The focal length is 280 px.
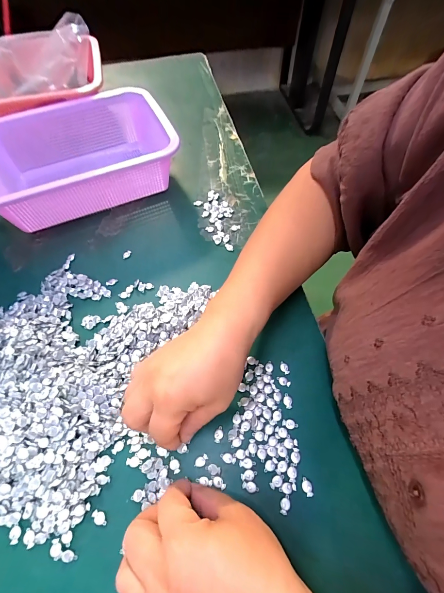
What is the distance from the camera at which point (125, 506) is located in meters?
0.22

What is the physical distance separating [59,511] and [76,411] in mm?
78

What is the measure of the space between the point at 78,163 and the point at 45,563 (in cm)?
51.6

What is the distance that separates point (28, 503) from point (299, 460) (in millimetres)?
234

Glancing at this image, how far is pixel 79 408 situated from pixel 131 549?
0.417 ft

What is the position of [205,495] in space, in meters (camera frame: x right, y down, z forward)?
(-0.013, 0.153, 0.201)

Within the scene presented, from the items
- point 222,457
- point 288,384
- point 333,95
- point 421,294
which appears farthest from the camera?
point 333,95

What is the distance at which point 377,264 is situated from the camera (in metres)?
0.22

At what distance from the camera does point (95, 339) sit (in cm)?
30.7

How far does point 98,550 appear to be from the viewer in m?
0.21

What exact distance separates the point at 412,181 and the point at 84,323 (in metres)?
0.34

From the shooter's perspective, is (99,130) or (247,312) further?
(99,130)

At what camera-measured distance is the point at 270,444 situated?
0.792 ft

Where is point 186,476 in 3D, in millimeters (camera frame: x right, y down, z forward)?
(-31, 159, 232)

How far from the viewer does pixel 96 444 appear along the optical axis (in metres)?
0.24

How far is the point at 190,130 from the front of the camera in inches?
20.81

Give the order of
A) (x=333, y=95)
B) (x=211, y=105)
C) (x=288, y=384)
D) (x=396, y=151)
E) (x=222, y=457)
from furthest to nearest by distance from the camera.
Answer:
(x=333, y=95) → (x=211, y=105) → (x=288, y=384) → (x=222, y=457) → (x=396, y=151)

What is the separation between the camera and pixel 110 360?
0.28 m

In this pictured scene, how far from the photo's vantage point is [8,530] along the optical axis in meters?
0.21

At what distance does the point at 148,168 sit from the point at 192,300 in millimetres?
188

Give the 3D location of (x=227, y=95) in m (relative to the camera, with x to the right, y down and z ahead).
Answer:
(0.038, -1.414, 2.137)

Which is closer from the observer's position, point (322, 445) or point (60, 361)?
point (322, 445)

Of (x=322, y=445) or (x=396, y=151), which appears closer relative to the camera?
(x=396, y=151)
